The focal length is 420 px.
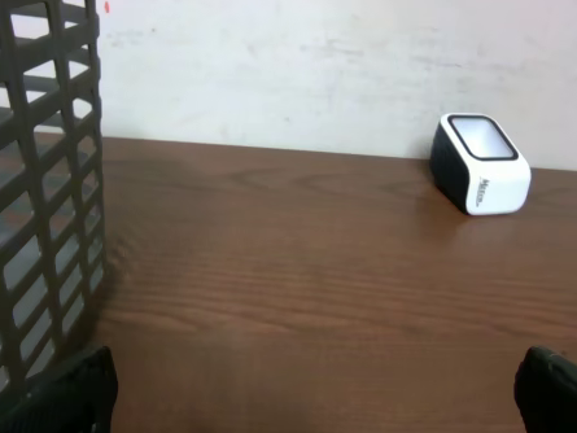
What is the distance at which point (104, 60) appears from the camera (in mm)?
555

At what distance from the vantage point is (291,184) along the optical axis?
526 mm

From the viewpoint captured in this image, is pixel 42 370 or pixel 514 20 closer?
pixel 42 370

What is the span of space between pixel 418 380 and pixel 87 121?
0.876ft

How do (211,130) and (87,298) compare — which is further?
(211,130)

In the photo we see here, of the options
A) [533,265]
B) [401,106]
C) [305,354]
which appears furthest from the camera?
[401,106]

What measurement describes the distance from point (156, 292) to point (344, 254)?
0.17 meters

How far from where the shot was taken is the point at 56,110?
0.20m

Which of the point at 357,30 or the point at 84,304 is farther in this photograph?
the point at 357,30

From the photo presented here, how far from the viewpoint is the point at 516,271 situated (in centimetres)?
40.9

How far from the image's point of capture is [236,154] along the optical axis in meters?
0.59

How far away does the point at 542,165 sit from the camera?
2.097 ft

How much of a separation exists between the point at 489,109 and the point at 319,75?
0.826 feet

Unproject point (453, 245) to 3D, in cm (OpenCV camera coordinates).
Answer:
(17.5, 3.1, 43.8)

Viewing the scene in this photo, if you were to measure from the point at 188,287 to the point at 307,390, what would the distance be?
0.14 metres

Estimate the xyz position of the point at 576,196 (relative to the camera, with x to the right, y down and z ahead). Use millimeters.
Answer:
(404, -28, 565)

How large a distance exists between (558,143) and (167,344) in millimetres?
625

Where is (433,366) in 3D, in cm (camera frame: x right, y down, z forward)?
(10.7, 11.1, 30.3)

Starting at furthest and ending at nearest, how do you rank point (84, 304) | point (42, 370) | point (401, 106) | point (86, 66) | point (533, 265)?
point (401, 106) → point (533, 265) → point (84, 304) → point (86, 66) → point (42, 370)

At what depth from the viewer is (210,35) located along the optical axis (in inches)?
21.24

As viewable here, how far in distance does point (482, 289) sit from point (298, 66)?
0.36 meters

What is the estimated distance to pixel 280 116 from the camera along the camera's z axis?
0.59 meters

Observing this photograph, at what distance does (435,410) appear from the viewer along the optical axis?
272 millimetres
